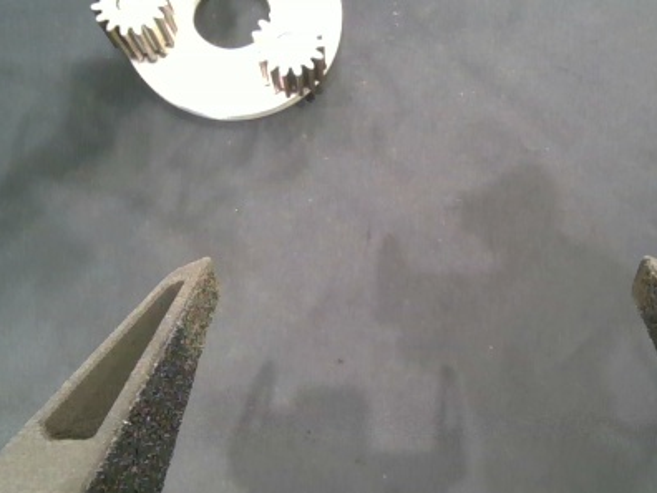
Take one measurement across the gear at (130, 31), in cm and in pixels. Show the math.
Real size ≈ 4.0 cm
Edges: (105, 31), (175, 31)
Size in pixels = 175 - 105 = 70 px
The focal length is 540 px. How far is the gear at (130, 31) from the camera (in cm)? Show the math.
Depth = focal length * real size / size in pixels = 540 * 4.0 / 70 = 30.9 cm
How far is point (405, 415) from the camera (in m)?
0.32
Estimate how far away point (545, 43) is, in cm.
35.8
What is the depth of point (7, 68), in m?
0.33
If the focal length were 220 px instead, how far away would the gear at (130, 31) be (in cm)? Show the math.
Depth = focal length * real size / size in pixels = 220 * 4.0 / 70 = 12.6 cm
